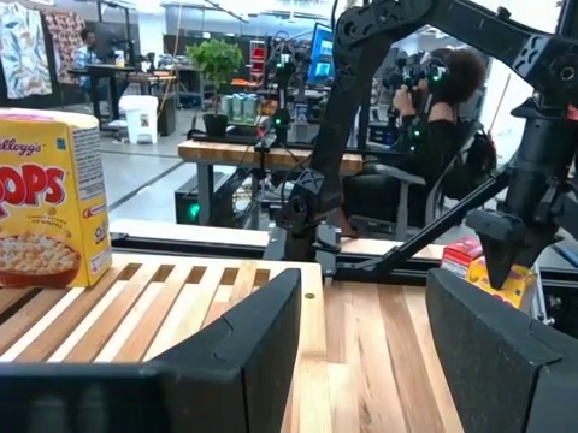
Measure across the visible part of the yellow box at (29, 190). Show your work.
True size ~ 12.5 cm
Endpoints: (22, 110), (39, 285)
Size in the image = sqrt((39 - 22)**2 + (285 - 110)**2) = 176 px
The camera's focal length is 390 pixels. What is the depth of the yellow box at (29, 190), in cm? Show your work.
Distance from the camera = focal length * true size / size in the image = 390 * 12.5 / 176 = 27.7 cm
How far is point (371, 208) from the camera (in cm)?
191.0
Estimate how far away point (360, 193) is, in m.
1.872
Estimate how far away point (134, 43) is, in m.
5.077
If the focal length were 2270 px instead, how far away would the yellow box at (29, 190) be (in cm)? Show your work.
Distance from the camera = focal length * true size / size in the image = 2270 * 12.5 / 176 = 161.2 cm
